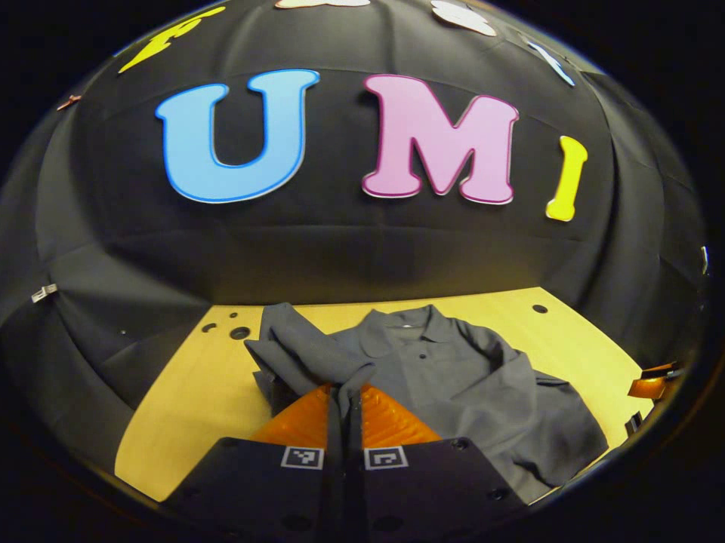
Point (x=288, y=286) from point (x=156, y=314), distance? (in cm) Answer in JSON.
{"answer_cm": 41.4}
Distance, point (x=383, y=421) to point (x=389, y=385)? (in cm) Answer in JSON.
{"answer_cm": 31.3}
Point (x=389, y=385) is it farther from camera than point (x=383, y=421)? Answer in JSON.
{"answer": true}
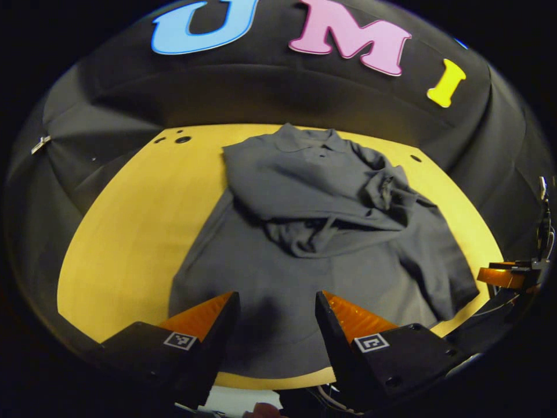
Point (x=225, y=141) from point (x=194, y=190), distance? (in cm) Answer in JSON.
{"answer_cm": 23.8}
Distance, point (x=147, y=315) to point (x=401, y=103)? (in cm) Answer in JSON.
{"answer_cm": 87.5}
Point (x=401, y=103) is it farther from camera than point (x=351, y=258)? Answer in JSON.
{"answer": true}
